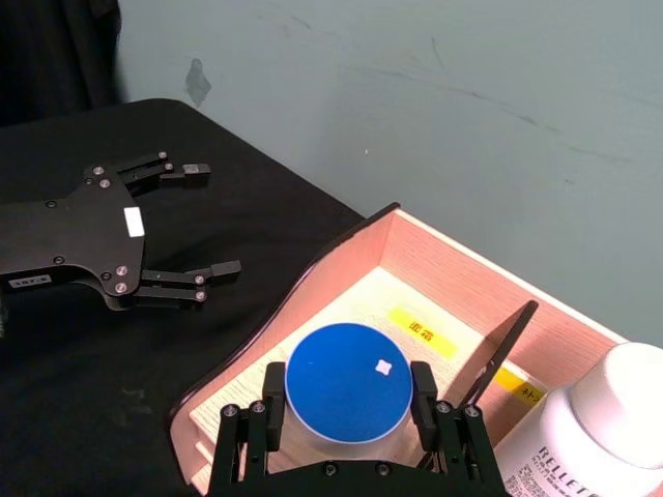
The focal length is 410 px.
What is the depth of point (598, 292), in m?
0.36
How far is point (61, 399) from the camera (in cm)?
29.0
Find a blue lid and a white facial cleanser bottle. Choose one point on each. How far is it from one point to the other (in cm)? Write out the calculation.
Blue lid: pixel (348, 378), depth ~ 15.0 cm
White facial cleanser bottle: pixel (591, 440), depth ~ 14.2 cm
Offset in the image plane ~ 8.7 cm
Depth offset = 15.0 - 14.2 = 0.8 cm
Straight-line distance = sqrt(offset in the image plane**2 + depth offset**2) = sqrt(8.7**2 + 0.8**2) = 8.7 cm
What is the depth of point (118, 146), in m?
0.55
